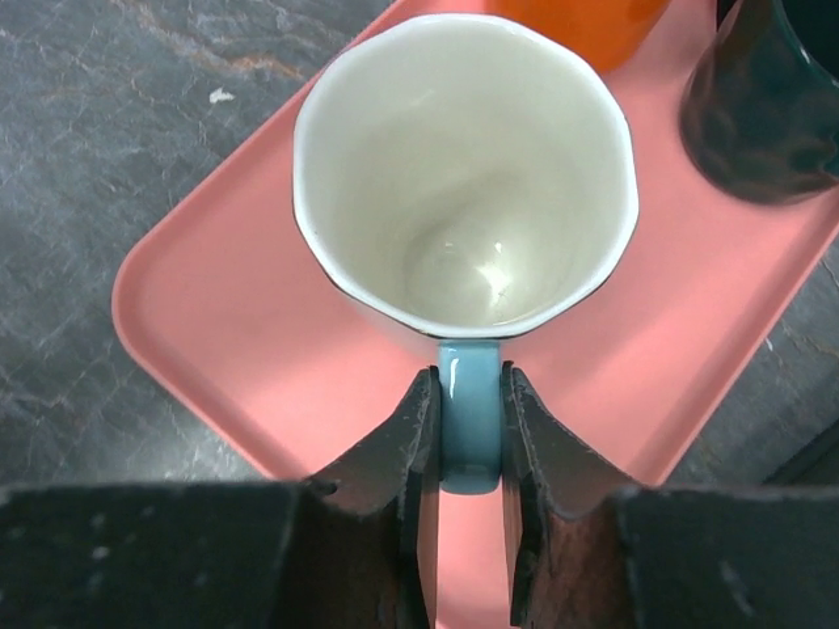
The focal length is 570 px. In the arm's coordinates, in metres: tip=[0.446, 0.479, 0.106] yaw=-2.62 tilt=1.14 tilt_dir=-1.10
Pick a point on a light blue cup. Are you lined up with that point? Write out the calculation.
Light blue cup: at (464, 177)
Going straight down, the gripper lands at: (473, 380)
Gap right in the picture ~ -0.002 m
Gap up in the picture ~ 0.068 m
Picture right, in the arm's axes = (cos(yaw), sin(yaw)) = (cos(-2.62), sin(-2.62)) = (-0.867, -0.498)
Picture up, in the arm's axes = (-sin(yaw), cos(yaw)) = (0.498, -0.867)
Move = gap right * picture right + gap up * picture up = -0.002 * (-0.867, -0.498) + 0.068 * (0.498, -0.867) = (0.036, -0.058) m
Goal = tip + move = (0.446, 0.479) + (0.036, -0.058) = (0.482, 0.421) m
Length of the move = sqrt(0.036**2 + (-0.058)**2) = 0.068 m
Lined up (within 0.02 m)? 0.068 >= 0.02, so no
